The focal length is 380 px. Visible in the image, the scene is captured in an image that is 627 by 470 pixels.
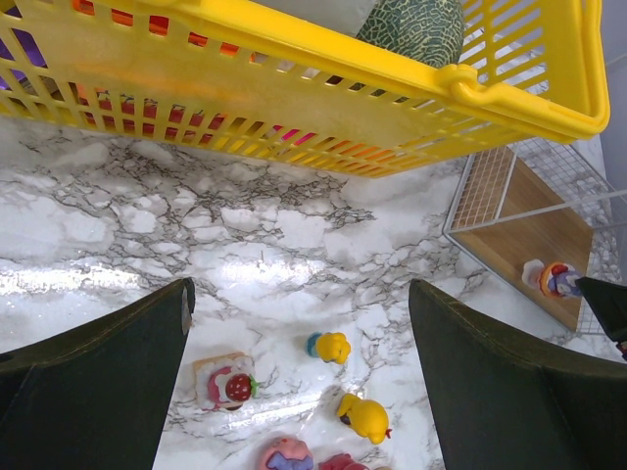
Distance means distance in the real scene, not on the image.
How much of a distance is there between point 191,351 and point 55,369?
0.964 feet

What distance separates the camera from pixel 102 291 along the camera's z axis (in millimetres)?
323

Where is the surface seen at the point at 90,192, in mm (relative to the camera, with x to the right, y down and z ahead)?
(-195, -41, 329)

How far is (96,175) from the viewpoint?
0.333m

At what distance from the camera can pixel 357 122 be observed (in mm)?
285

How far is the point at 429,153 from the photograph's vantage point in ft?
1.152

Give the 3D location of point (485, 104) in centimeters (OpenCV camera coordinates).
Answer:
(9.4, -7.5, 21.1)

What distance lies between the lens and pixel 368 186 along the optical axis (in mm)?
467

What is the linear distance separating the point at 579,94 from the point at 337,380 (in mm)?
335

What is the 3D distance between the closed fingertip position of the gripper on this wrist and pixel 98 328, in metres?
0.072

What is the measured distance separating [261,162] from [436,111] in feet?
0.666

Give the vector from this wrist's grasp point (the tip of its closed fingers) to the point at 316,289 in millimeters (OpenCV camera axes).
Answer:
(7, 35, 266)

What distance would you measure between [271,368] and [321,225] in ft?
0.525

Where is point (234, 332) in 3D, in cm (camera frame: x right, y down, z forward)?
(-7.8, 8.9, 36.8)

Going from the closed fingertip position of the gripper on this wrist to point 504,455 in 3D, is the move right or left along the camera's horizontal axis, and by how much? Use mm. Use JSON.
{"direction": "right", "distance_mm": 44}

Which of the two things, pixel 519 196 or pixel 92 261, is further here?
pixel 519 196

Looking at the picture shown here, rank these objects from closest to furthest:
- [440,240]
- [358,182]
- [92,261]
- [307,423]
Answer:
[92,261] → [307,423] → [358,182] → [440,240]

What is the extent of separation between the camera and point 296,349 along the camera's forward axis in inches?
15.53

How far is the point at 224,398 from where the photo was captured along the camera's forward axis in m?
0.300

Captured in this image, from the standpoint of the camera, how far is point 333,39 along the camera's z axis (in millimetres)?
174

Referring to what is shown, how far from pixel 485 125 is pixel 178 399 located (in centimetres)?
33.9

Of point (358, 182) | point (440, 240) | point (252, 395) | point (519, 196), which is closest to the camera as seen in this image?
point (252, 395)

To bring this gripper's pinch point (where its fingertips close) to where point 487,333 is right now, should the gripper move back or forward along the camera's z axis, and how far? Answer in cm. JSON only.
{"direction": "back", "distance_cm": 6.0}

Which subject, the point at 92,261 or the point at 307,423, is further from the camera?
the point at 307,423

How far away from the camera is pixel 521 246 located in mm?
563

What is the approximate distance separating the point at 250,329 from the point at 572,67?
0.347m

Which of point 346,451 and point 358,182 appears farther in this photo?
point 358,182
